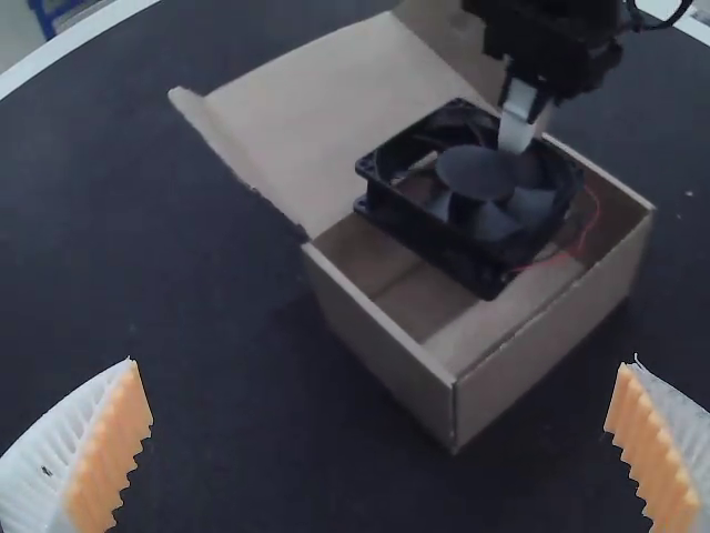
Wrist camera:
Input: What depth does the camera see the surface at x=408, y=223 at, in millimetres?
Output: 331 mm.
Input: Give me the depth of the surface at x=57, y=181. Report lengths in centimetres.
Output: 57.2 cm.
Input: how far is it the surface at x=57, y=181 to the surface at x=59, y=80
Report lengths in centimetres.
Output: 27.3 cm.
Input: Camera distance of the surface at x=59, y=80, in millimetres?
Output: 734 mm.
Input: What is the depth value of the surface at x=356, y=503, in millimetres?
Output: 340 mm.
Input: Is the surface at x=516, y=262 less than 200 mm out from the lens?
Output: No.
